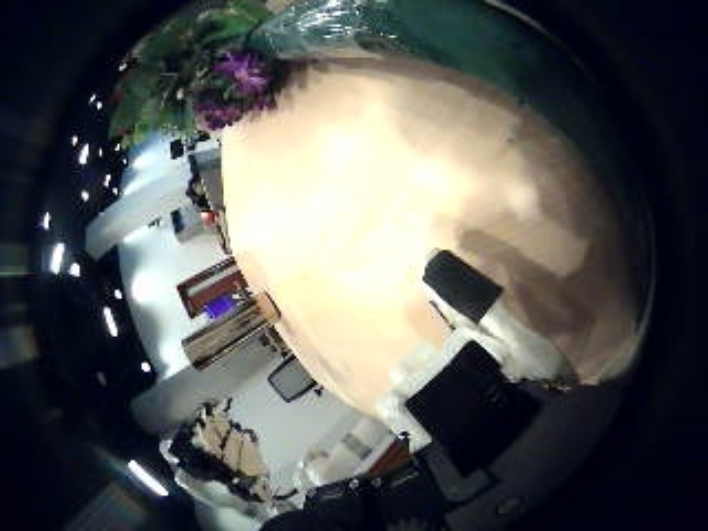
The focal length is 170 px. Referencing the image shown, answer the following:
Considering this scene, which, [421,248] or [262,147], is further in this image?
[262,147]

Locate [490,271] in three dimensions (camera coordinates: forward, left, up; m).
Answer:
(0.065, -0.067, -0.004)

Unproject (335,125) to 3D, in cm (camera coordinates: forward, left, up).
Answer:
(8.6, 0.8, 8.6)

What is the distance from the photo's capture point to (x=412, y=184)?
7.5 cm

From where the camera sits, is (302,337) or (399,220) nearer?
(399,220)

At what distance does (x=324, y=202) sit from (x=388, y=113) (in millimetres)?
77

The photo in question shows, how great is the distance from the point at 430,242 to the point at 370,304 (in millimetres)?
77

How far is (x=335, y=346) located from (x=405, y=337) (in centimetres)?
16.0

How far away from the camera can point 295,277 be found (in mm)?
234

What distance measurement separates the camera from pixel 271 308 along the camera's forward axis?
423 millimetres

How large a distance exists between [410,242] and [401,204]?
21 mm

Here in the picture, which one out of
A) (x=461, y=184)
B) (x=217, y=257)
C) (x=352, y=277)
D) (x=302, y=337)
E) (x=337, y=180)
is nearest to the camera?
(x=461, y=184)

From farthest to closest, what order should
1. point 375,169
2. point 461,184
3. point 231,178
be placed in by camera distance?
point 231,178, point 375,169, point 461,184

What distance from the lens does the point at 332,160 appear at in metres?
0.10

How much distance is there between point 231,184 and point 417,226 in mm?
406

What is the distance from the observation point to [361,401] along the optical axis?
12.80 inches

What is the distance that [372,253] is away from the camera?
113 mm

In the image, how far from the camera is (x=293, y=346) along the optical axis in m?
0.57

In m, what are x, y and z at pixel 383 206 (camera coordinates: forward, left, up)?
(0.092, -0.020, 0.031)

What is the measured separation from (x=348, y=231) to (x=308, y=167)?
0.200 feet

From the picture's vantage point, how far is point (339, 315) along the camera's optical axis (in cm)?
18.7

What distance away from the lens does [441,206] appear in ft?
0.23
